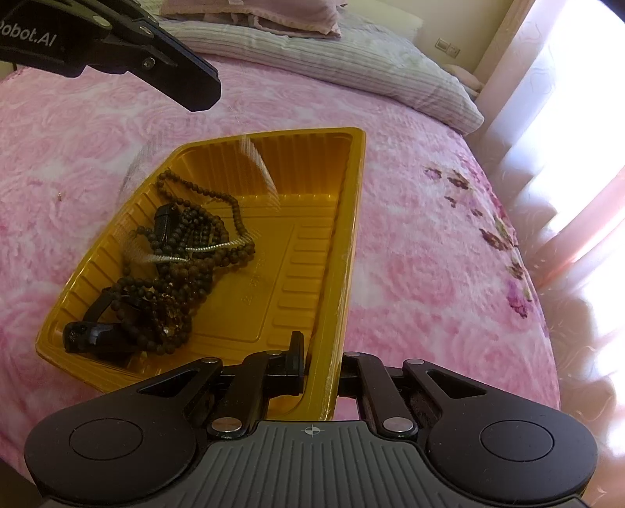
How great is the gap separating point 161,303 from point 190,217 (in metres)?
0.088

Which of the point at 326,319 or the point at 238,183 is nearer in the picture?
the point at 326,319

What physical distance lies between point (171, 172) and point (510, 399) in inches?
11.41

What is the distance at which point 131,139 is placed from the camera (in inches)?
13.30

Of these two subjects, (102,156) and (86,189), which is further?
(102,156)

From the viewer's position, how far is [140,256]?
7.95 inches

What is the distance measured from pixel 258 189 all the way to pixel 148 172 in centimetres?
16.6

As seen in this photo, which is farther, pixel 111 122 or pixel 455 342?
pixel 111 122

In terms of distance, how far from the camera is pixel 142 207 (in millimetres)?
216

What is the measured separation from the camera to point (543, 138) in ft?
2.879

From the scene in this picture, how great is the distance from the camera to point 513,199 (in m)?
1.048

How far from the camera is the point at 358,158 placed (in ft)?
0.645

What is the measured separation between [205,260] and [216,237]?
30 millimetres

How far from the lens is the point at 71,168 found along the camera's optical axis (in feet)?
0.911

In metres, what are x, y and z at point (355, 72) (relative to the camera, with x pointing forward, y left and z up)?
(0.586, -0.106, 0.481)

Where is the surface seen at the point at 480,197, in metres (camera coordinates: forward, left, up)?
(0.489, -0.327, 0.141)

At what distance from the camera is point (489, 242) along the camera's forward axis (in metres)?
0.411

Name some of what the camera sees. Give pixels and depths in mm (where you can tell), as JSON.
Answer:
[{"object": "pale chain necklace", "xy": [203, 248]}, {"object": "yellow plastic tray", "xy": [313, 235], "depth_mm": 236}]
